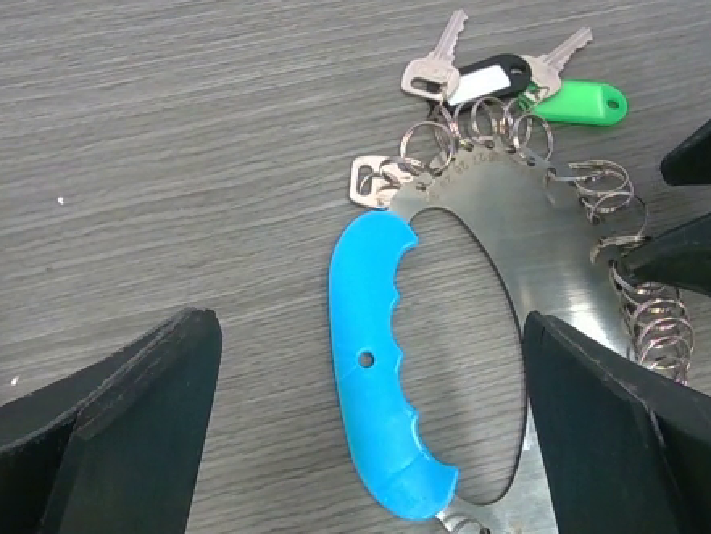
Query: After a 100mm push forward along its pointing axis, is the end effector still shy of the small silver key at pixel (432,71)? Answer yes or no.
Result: yes
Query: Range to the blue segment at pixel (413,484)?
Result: 222mm
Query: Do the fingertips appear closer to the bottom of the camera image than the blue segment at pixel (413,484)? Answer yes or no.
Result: no
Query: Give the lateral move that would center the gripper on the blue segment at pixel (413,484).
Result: 13mm right
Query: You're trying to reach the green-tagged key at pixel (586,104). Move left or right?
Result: right
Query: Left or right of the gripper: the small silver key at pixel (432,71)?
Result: right
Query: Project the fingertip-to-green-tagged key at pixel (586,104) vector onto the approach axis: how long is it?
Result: 145mm
